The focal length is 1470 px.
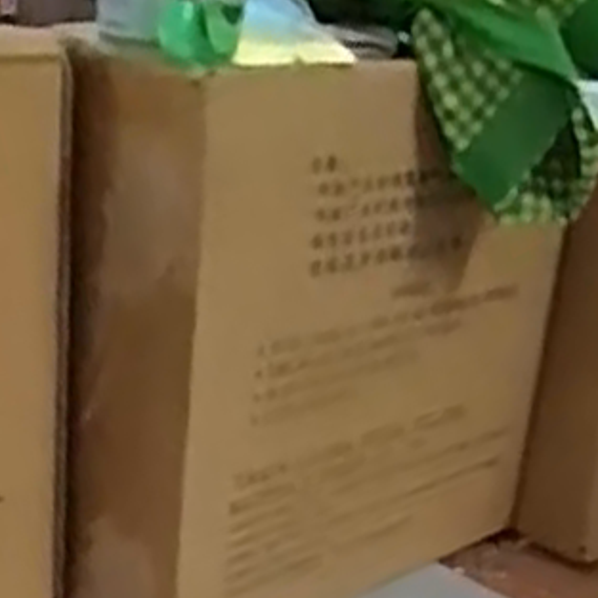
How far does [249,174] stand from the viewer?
613mm

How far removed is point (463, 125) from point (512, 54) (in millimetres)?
46

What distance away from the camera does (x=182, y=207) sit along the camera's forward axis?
2.008 ft

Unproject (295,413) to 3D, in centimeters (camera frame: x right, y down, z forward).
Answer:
(-0.2, 5.3, 68.2)

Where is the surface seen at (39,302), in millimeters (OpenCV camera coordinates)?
(-112, 2, 641)

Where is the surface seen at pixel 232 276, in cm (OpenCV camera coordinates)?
(-2.8, -0.9, 62.0)

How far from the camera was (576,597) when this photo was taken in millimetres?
833

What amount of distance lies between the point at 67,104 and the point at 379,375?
207mm

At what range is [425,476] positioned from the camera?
78.1 centimetres

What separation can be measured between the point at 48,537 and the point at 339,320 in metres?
0.17

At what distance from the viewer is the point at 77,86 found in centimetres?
61.9

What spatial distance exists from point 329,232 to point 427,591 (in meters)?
0.22

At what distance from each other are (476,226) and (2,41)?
26.2cm

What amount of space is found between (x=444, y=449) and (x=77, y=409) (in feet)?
0.71

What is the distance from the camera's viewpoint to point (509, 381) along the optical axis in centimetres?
81.8

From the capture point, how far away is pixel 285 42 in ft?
2.12

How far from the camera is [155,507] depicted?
64.6 cm

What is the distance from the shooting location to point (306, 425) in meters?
0.69
